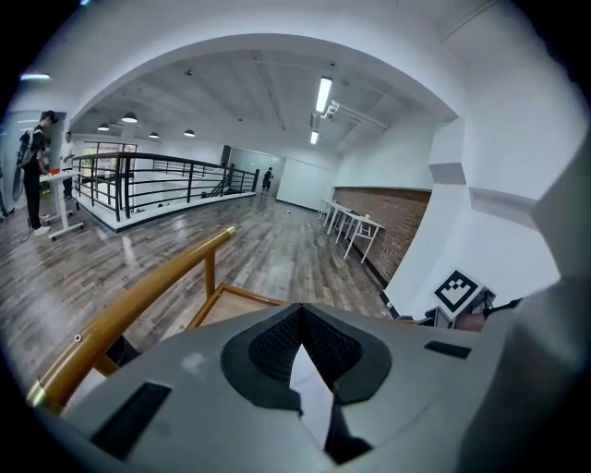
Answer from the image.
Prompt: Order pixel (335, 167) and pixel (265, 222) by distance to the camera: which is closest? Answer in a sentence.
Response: Out of pixel (335, 167) and pixel (265, 222), closest to the camera is pixel (265, 222).

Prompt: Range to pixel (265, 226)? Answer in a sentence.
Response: The estimated depth of pixel (265, 226) from the camera is 2.77 meters.

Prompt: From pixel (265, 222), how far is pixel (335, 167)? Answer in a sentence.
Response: The vector from pixel (265, 222) to pixel (335, 167) has a length of 3.96 meters.

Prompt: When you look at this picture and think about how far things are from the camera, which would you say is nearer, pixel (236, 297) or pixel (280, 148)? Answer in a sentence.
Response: Out of pixel (236, 297) and pixel (280, 148), closest to the camera is pixel (236, 297).

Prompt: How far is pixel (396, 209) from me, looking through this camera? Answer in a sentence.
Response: From the lens, pixel (396, 209) is about 1.91 meters away.

